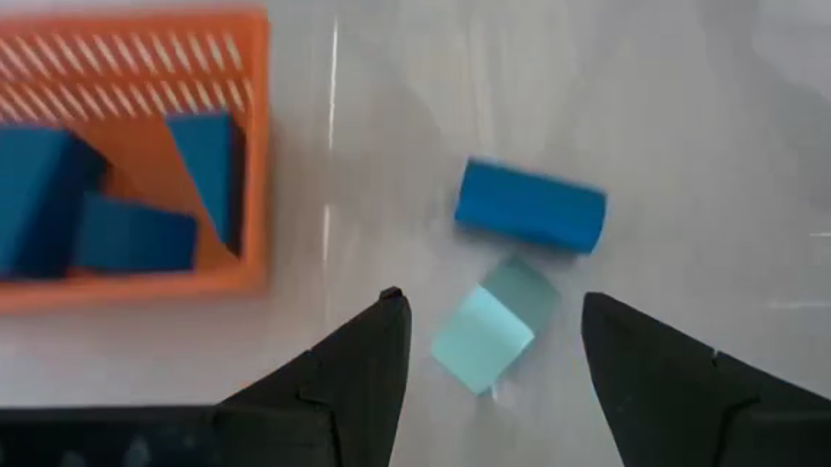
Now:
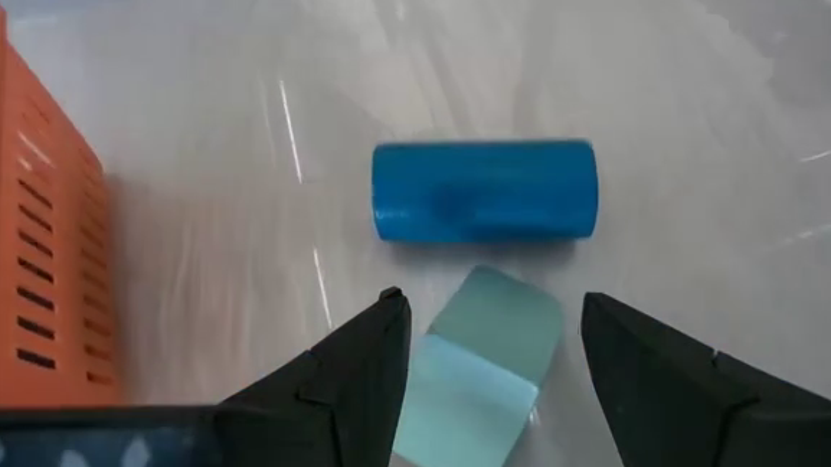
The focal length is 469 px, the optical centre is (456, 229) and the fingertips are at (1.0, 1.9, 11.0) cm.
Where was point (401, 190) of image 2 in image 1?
[478, 193]
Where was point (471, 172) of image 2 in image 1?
[526, 194]
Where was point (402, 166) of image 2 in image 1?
[484, 180]
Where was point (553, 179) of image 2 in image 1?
[575, 212]
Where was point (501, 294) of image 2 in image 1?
[523, 276]
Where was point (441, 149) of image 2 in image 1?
[510, 174]
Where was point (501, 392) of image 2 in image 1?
[511, 332]
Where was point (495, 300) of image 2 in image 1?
[519, 278]
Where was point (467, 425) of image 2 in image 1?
[485, 346]
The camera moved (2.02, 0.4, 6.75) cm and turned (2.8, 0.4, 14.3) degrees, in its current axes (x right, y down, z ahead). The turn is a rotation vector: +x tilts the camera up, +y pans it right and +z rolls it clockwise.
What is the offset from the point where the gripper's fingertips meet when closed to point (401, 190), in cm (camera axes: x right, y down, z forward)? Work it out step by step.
Same point in image 1: (478, 193)
Lens distortion: small
With the camera's turn undone = (478, 193) rotated by (-2.8, -0.4, -14.3) degrees = (468, 212)
Shift in x = 468 - 401 = 67 px
Pixels from centre = 468 - 456 = 12 px
Depth = (focal length * move right - pixels from centre * move ahead) / shift = (469 * 2.02 - 12 * 6.75) / 67 = (947.38 - 81) / 67 = 866.38 / 67 = 12.9 cm
Right of the camera = (x - centre x) * depth / focal length = (401 - 456) * 12.9 / 469 = -1.5 cm
Down from the camera = (y - centre y) * depth / focal length = (190 - 229) * 12.9 / 469 = -1.1 cm
Offset = (right, down, depth) - fingertips = (-1.5, -1.1, 12.9) - (1.0, 1.9, 11.0) = (-2.5, -3.0, 1.9) cm
Would the fingertips close on that exact spot? no
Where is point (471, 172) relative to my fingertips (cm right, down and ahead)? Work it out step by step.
Same point in image 1: (526, 194)
Lens distortion: small
With the camera's turn undone = (526, 194) rotated by (-2.8, -0.4, -14.3) degrees = (515, 201)
Shift in x = 515 - 471 = 44 px
Pixels from centre = 515 - 456 = 59 px
Depth = (focal length * move right - pixels from centre * move ahead) / shift = (469 * 2.02 - 59 * 6.75) / 44 = (947.38 - 398.25) / 44 = 549.13 / 44 = 12.5 cm
Right of the camera = (x - centre x) * depth / focal length = (471 - 456) * 12.5 / 469 = 0.4 cm
Down from the camera = (y - centre y) * depth / focal length = (172 - 229) * 12.5 / 469 = -1.5 cm
Offset = (right, down, depth) - fingertips = (0.4, -1.5, 12.5) - (1.0, 1.9, 11.0) = (-0.6, -3.4, 1.5) cm
Would the fingertips close on that exact spot? no
